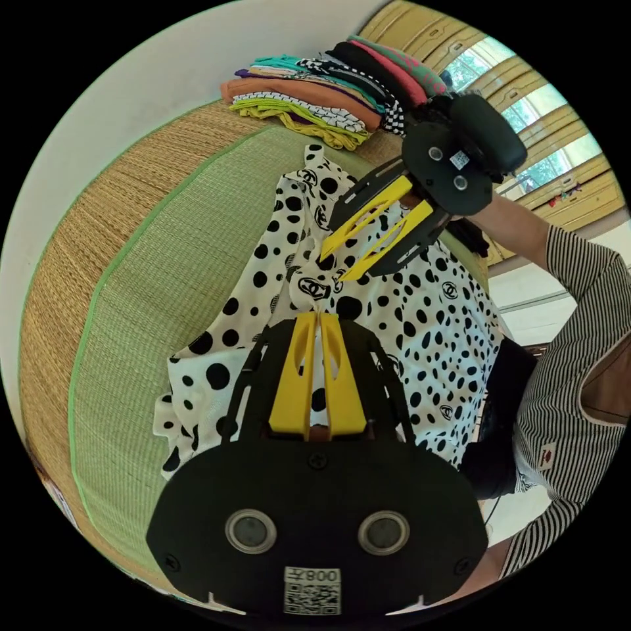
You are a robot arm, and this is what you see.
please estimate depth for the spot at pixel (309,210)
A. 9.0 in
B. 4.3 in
A. 9.0 in
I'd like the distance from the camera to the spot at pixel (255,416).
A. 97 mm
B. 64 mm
B. 64 mm
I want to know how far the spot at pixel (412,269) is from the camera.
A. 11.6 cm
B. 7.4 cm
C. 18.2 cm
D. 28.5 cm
D. 28.5 cm
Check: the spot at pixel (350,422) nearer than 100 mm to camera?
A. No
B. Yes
B. Yes
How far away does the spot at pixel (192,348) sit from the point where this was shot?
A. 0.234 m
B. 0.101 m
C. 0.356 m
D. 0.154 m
D. 0.154 m
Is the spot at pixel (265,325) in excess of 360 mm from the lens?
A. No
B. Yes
A. No
